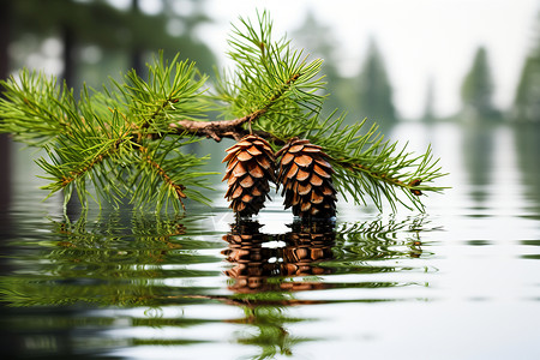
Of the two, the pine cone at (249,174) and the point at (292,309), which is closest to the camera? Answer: Going with the point at (292,309).
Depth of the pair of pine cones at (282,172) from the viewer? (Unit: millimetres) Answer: About 556 mm.
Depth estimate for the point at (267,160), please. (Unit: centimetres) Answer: Roughly 55 cm.
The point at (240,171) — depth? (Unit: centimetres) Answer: The depth is 54 cm.
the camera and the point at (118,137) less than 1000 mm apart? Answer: Yes.
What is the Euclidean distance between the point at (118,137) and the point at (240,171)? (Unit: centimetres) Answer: About 9 cm, straight-line.
